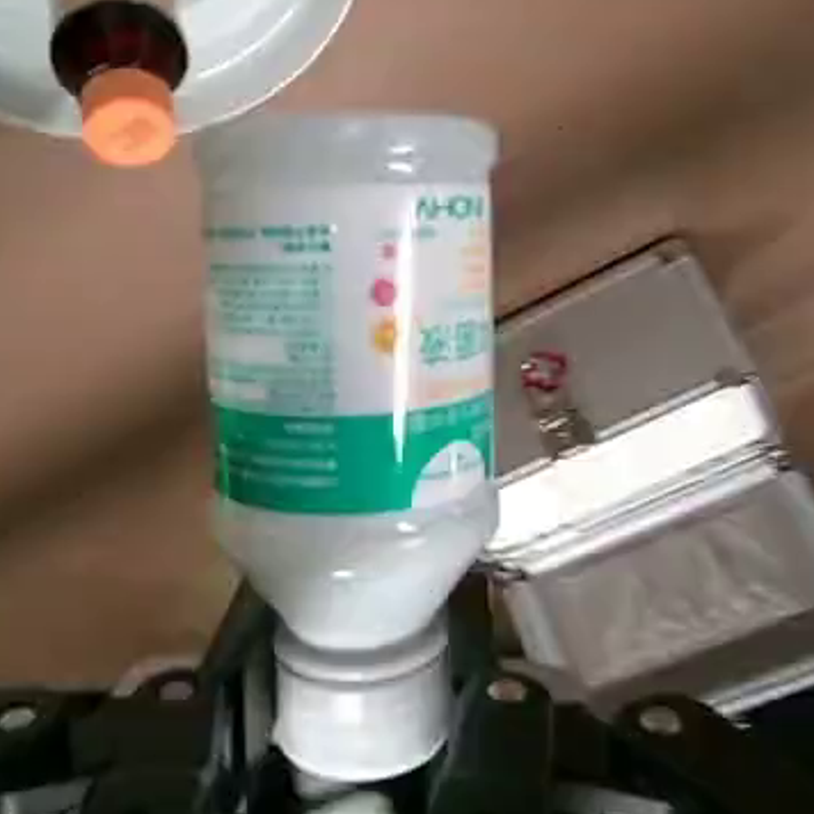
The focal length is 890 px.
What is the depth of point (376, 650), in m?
0.133
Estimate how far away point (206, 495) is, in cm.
78.2
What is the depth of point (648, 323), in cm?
59.0
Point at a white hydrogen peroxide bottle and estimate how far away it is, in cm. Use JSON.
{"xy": [348, 225], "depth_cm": 11.7}
